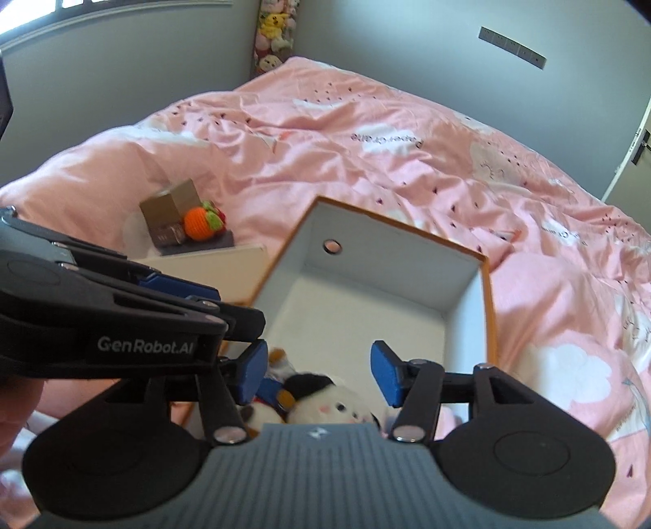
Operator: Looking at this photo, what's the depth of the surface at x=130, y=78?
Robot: 104 centimetres
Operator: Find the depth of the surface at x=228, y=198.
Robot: 47 centimetres
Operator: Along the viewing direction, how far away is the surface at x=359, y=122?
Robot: 70 centimetres
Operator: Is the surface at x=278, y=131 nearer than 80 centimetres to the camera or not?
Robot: yep
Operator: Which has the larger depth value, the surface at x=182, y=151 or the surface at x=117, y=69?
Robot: the surface at x=117, y=69
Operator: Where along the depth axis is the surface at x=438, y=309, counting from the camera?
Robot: 40 centimetres
